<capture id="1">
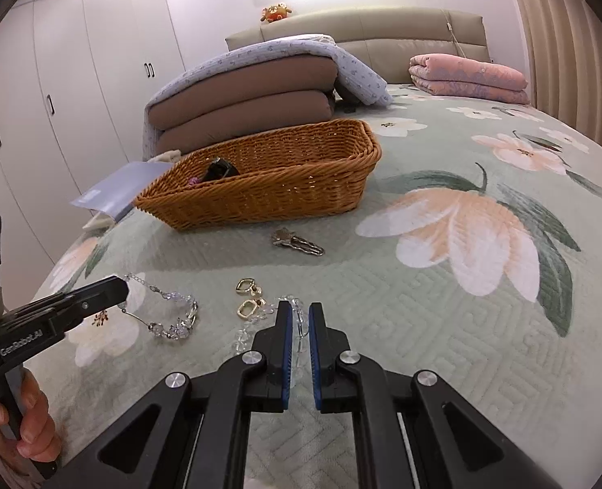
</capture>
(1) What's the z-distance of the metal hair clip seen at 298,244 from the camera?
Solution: 0.228m
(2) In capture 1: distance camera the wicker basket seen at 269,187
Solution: 0.217m
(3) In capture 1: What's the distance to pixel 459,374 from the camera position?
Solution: 0.106m
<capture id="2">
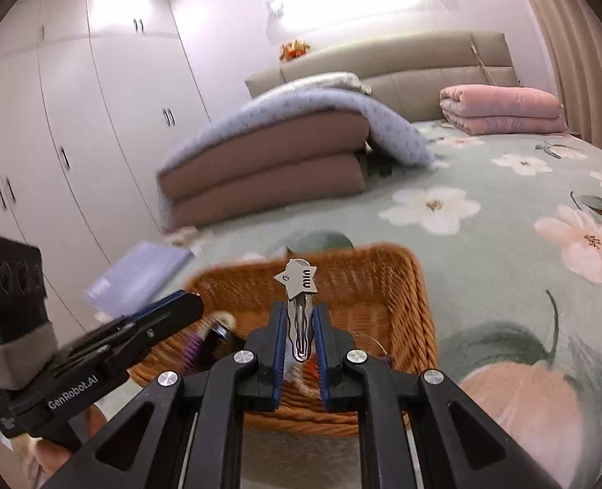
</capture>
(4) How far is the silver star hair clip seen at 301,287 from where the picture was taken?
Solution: 0.130m
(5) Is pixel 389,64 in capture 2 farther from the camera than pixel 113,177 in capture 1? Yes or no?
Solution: yes
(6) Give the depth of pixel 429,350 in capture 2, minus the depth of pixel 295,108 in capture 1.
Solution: -0.495m
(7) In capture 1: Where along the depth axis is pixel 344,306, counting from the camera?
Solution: 0.165m
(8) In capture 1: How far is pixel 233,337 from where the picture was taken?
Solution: 0.161m
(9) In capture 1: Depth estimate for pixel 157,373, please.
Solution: 0.144m
